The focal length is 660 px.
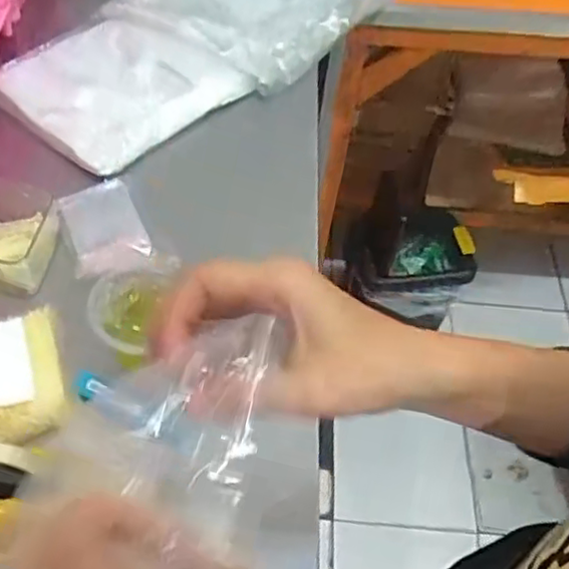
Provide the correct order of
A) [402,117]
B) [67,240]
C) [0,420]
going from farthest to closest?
[402,117]
[67,240]
[0,420]

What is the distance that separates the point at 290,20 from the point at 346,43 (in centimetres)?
16.1

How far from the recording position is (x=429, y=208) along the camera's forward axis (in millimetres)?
1500

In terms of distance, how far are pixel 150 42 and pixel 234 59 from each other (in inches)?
4.18

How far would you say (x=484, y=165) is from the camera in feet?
4.69

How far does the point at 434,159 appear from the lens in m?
1.40

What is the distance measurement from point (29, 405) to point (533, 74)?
1.27 m

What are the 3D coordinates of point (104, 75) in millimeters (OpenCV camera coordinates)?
(-220, -252, 802)

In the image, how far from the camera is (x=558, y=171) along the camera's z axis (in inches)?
53.95

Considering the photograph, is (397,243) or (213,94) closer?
(213,94)

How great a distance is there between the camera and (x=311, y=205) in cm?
96.7

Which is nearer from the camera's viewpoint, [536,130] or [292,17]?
[292,17]

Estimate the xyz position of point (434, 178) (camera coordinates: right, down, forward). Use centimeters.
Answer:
(30.3, -21.5, 142.4)

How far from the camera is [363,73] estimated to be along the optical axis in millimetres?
1074

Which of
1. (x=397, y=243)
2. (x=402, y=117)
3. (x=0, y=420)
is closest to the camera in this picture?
(x=0, y=420)

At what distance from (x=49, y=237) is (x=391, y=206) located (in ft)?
3.17

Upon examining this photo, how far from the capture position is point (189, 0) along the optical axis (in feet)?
2.93

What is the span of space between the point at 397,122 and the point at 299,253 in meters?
0.50

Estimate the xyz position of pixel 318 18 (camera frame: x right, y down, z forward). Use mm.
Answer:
(40, -338, 887)

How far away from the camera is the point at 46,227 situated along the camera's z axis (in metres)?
0.65

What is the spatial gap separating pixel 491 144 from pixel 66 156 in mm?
948

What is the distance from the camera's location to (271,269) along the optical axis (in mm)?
291

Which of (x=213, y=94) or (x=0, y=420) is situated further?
(x=213, y=94)
